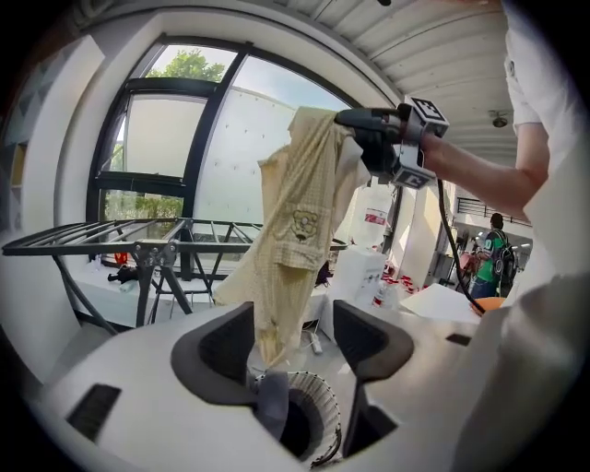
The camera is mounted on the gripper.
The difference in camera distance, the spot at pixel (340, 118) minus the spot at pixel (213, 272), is -487 mm.
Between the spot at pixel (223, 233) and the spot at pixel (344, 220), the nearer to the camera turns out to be the spot at pixel (223, 233).
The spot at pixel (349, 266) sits 987 mm from the camera.
